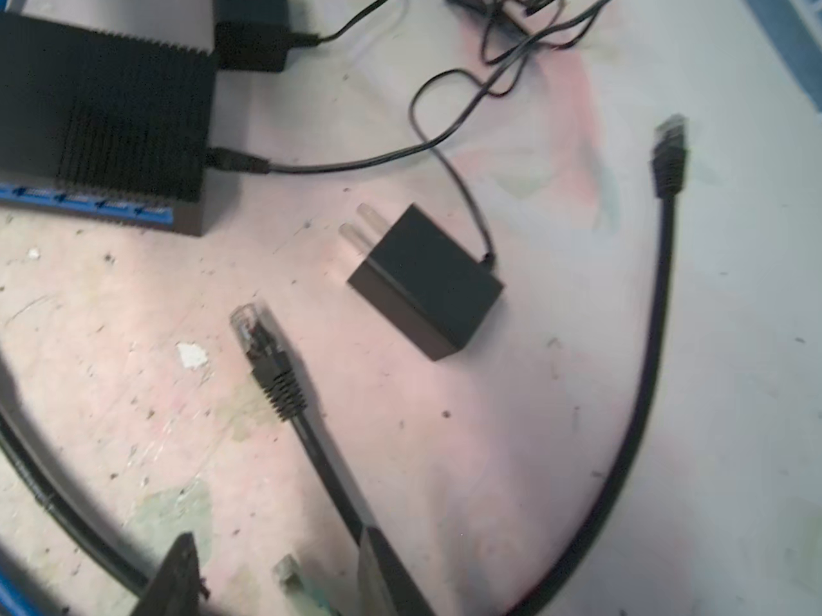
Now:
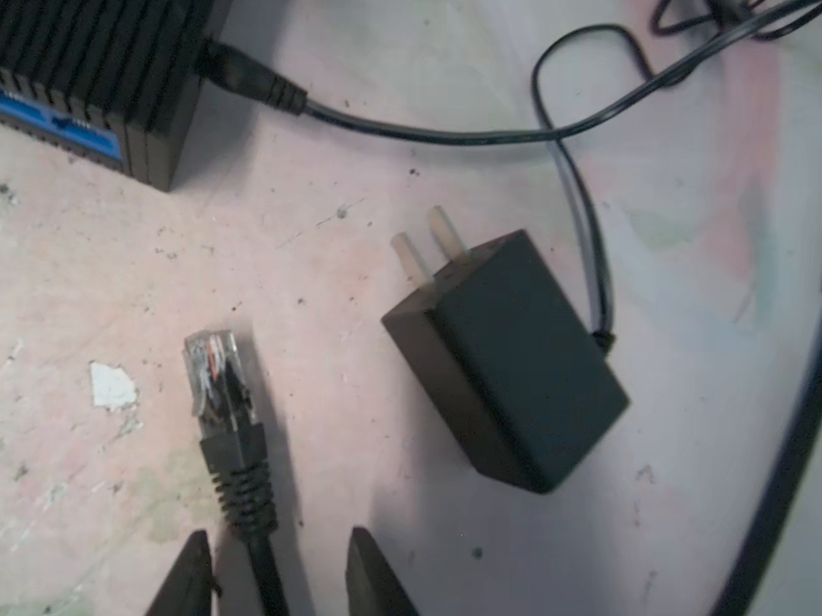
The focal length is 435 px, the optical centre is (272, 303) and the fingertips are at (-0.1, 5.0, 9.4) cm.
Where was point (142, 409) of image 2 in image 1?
[213, 364]
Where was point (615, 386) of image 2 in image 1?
[494, 279]
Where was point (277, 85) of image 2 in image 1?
[250, 161]
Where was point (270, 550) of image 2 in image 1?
[305, 420]
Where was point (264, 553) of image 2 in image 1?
[302, 422]
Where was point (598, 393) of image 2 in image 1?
[483, 285]
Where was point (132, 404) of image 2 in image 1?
[206, 362]
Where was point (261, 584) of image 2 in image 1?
[303, 441]
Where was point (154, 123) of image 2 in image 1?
[193, 196]
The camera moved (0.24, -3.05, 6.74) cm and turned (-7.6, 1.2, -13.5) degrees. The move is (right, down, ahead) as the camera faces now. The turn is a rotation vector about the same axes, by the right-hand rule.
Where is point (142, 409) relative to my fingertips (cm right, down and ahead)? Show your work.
Same point in image 1: (213, 364)
Lens distortion: small
With the camera's turn undone = (213, 364) rotated by (7.6, -1.2, 13.5) degrees = (198, 290)
Parallax in y = 290 - 409 = -119 px
Pixels from centre = 290 - 303 = -13 px
Depth = (focal length · move down - pixels from centre · move ahead) / parallax = (435 · (-3.05) - (-13) · 6.74) / (-119) = (-1326.75 - (-87.62)) / (-119) = -1239.13 / (-119) = 10.4 cm
Right of the camera = (x - centre x) · depth / focal length = (142 - 272) · 10.4 / 435 = -3.1 cm
Down from the camera = (y - centre y) · depth / focal length = (409 - 303) · 10.4 / 435 = 2.5 cm
From the fingertips = (right, down, depth) - fingertips = (-3.1, 2.5, 10.4) - (-0.1, 5.0, 9.4) = (-3.0, -2.5, 1.0) cm
Would closing now pinch that exact spot? no
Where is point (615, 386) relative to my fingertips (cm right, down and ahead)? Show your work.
Same point in image 1: (494, 279)
Lens distortion: small
With the camera's turn undone = (494, 279) rotated by (7.6, -1.2, 13.5) degrees = (491, 273)
Parallax in x = 491 - 615 = -124 px
Pixels from centre = 491 - 272 = 219 px
Depth = (focal length · move right - pixels from centre · move ahead) / parallax = (435 · 0.24 - 219 · 6.74) / (-124) = (104.4 - 1476.06) / (-124) = -1371.66 / (-124) = 11.1 cm
Right of the camera ≈ 8.8 cm
Down from the camera ≈ 1.9 cm
From the fingertips = (right, down, depth) - fingertips = (8.8, 1.9, 11.1) - (-0.1, 5.0, 9.4) = (8.9, -3.1, 1.7) cm
Would closing now pinch that exact spot? no
